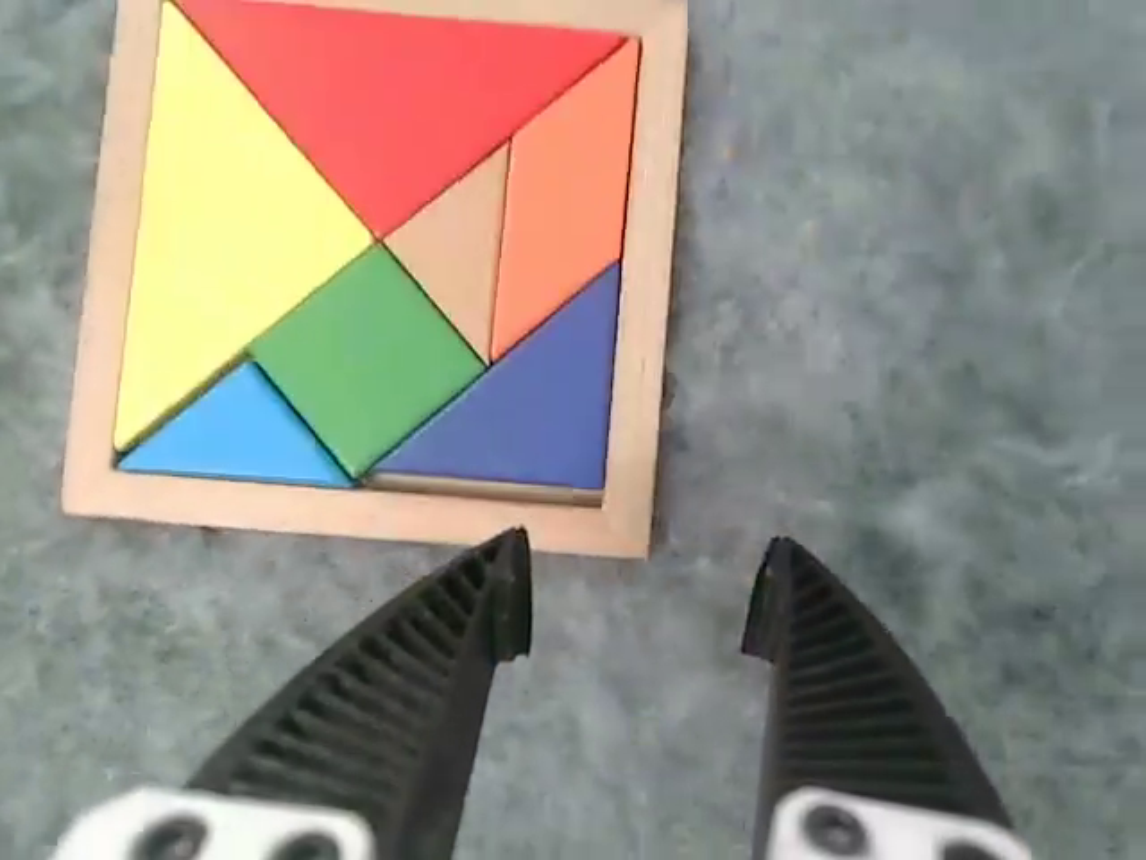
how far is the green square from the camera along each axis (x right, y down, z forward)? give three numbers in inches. [-1.6, -0.5, 6.6]
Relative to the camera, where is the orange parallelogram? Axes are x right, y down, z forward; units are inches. [0.0, -1.8, 6.8]
